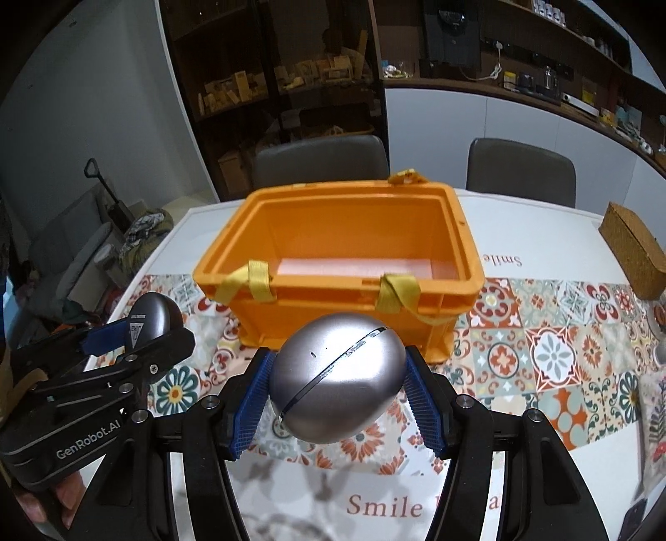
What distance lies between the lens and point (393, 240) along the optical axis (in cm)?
38.0

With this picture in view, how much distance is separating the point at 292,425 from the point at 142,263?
1.382m

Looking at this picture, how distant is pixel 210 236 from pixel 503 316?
0.643 metres

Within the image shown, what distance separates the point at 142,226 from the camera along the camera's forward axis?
3.597 ft

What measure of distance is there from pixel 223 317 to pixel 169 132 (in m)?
1.544

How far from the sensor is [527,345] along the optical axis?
285mm

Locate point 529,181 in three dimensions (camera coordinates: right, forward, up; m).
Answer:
(0.519, 0.507, 0.284)

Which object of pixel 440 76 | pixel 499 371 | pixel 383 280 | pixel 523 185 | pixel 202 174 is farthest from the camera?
pixel 202 174

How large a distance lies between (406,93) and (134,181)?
75.62 inches

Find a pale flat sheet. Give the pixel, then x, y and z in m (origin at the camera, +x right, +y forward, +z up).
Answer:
(354, 266), at (0.028, 0.413, 0.032)

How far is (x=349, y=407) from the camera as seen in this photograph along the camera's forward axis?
0.291 feet

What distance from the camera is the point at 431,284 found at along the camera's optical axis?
0.199 metres

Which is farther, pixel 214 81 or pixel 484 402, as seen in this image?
pixel 214 81

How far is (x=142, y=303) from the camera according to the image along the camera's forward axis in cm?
12.8

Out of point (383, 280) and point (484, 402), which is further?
point (484, 402)

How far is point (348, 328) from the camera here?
102mm

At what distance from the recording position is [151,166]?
1.307 m

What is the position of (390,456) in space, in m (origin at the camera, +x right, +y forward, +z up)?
(0.059, 0.233, -0.186)
